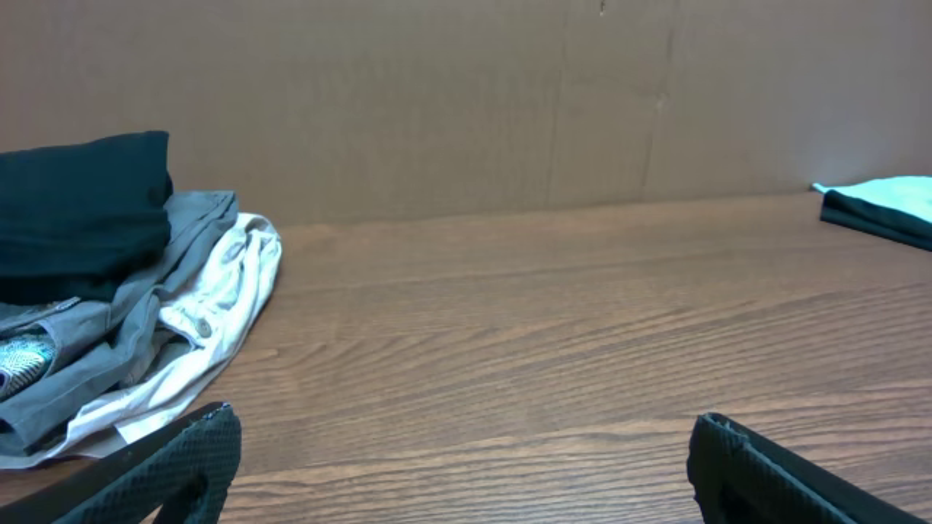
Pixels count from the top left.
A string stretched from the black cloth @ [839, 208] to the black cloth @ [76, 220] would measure 32.9 inches.
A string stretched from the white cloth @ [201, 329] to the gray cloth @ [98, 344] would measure 2.8 inches.
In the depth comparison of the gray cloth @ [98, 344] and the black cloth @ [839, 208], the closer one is the gray cloth.
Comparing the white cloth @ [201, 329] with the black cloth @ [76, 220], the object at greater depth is the white cloth.
